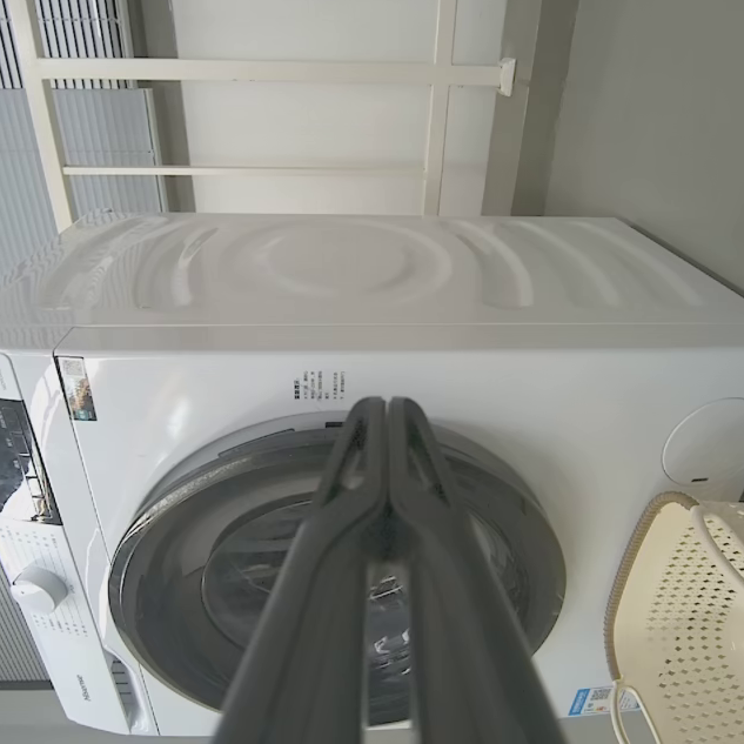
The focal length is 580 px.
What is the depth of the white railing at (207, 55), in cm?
104.2
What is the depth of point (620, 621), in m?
0.63
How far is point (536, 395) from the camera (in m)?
0.51
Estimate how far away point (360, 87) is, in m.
1.13
